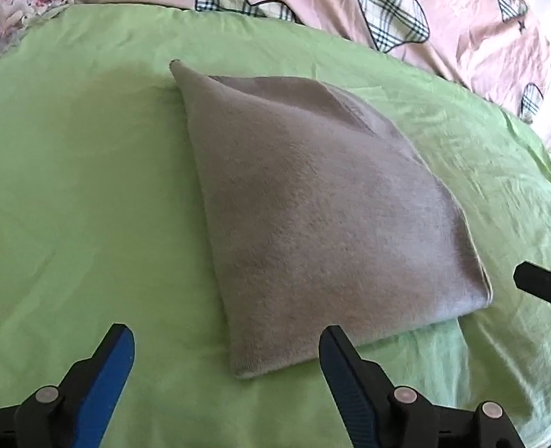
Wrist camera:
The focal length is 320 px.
1. Give me the depth of pixel x=267, y=114. (in millimetres) No need to be exact.
Approximately 235 mm.
2. How much more depth does pixel x=420, y=347 have than pixel x=65, y=238? (in millimetres) No need to be exact.
Approximately 35 mm.
3. Please tell me the depth of pixel x=176, y=295 as seen from the camera. (in millimetres) No need to be exact.
Approximately 179 mm.
4. Measure the straight-line distance from pixel x=65, y=238 to pixel x=420, y=347. (in millimetres) No need to be exact.
Approximately 258 mm.
5. Seen from the camera, which is farther off, pixel x=180, y=314 or pixel x=140, y=58?
Pixel x=140, y=58.
6. Estimate the camera's range to pixel x=22, y=293. (in millimetres) No need to be exact.
Approximately 143 mm.
